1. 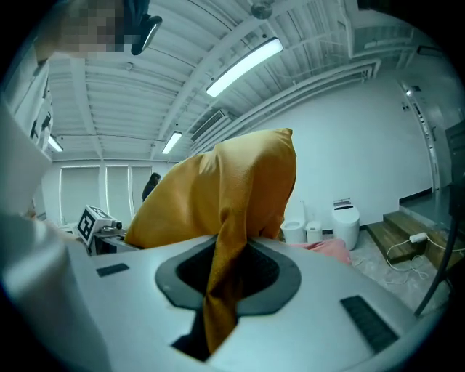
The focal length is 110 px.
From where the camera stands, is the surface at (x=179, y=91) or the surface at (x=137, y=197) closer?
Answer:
The surface at (x=179, y=91)
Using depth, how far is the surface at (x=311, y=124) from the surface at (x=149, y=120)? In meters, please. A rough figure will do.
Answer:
3.3 m
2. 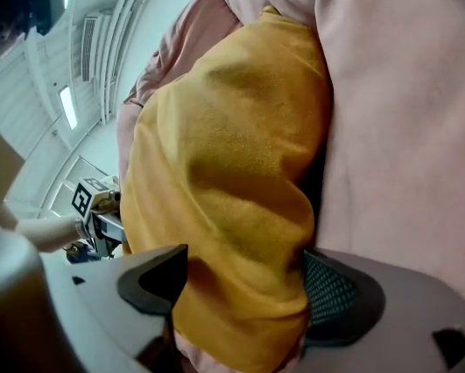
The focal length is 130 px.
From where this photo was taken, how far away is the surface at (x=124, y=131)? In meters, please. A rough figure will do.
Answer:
0.3 m
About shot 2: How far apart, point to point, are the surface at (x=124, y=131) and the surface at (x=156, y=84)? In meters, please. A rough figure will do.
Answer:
0.2 m
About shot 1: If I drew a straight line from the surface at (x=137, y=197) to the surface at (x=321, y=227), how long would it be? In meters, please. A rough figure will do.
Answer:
4.9 m
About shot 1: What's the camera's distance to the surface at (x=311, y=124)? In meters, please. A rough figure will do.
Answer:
1.6 m
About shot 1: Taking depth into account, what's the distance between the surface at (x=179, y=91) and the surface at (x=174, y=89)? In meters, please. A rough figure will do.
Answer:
0.1 m
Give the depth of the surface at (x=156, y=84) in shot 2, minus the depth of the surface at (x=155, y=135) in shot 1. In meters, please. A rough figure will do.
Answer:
-2.2 m
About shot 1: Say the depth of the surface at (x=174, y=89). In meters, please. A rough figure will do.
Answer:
1.4 m
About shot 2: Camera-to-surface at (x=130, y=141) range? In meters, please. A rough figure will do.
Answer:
0.3 m
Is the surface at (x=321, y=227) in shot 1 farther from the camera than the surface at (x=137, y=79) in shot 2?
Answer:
Yep
